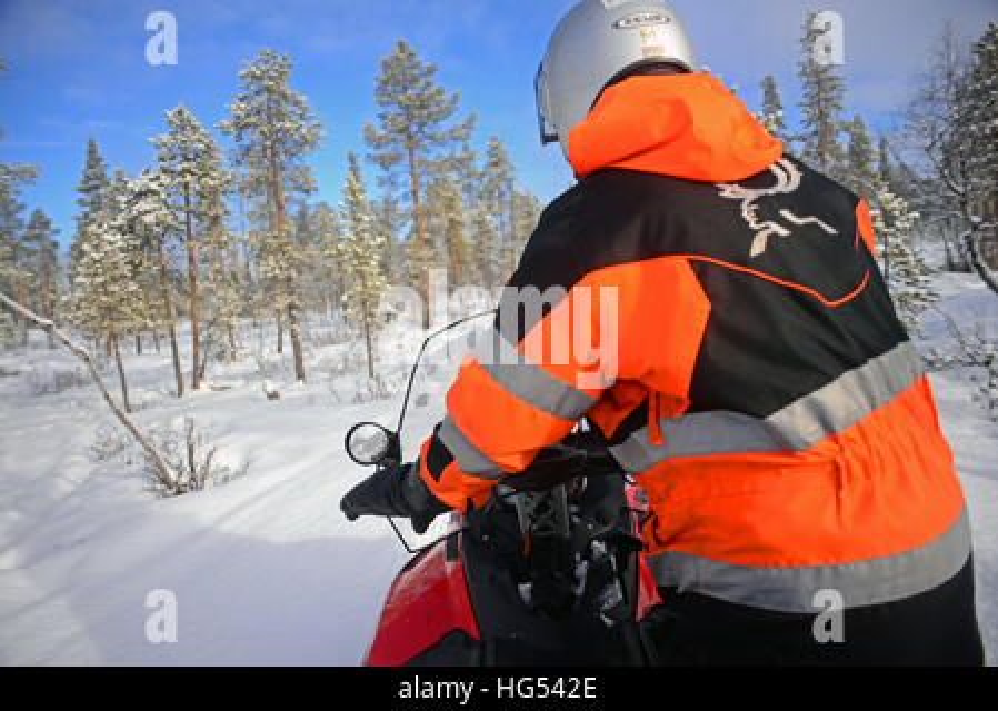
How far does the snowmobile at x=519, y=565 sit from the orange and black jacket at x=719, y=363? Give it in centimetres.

60.6

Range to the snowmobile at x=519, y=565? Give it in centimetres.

110.5

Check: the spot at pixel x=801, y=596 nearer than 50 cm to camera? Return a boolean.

false

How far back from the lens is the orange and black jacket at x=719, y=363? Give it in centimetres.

77.8

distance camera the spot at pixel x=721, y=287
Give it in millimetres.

771

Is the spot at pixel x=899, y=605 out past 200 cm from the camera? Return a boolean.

false

